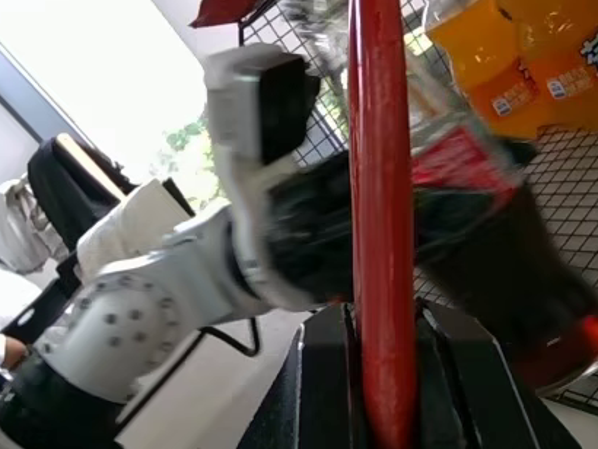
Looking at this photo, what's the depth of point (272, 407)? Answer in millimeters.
68 millimeters.
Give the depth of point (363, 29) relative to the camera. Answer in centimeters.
That's 7.9 centimeters.
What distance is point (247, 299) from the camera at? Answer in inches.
10.9 inches.
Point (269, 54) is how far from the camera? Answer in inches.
9.4 inches or so.
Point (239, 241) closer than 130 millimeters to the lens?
no
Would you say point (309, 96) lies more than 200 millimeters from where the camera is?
yes
